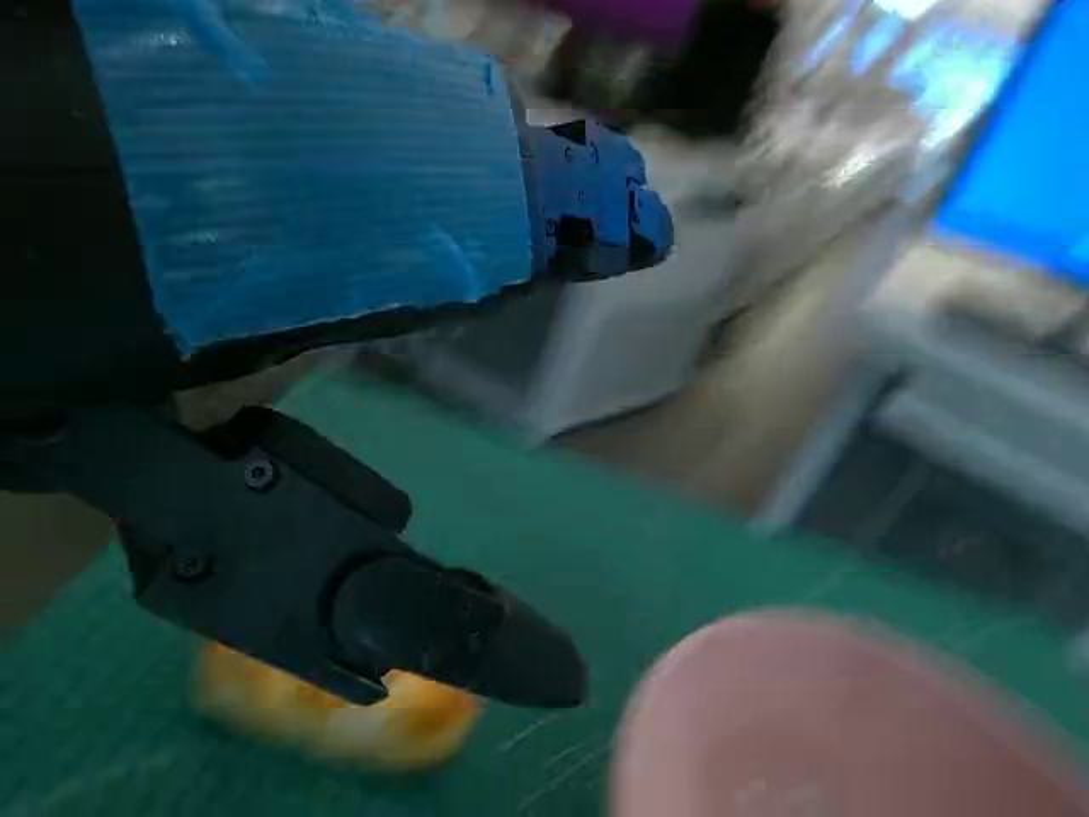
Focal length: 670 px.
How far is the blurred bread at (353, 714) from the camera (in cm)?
24.7
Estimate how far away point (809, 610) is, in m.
0.415
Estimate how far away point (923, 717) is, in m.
0.256
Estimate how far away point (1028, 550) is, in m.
1.189
